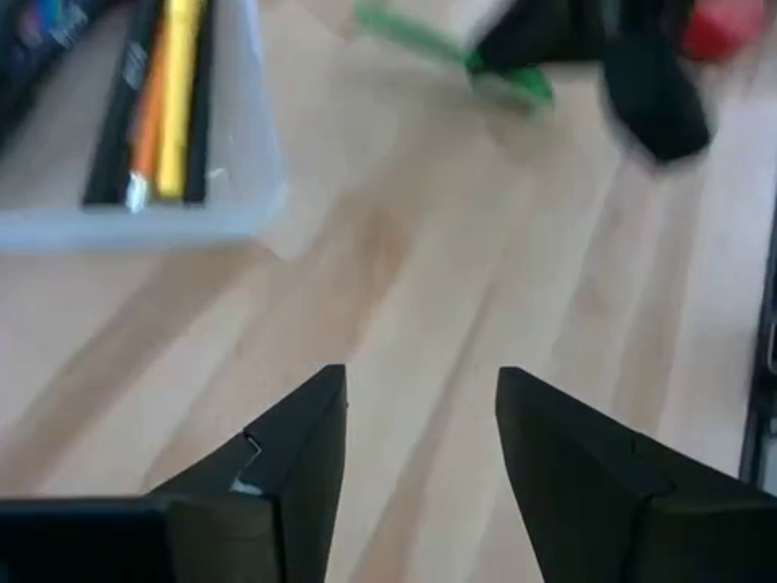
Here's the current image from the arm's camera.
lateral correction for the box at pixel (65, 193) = Left.
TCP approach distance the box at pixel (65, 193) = 0.11 meters.
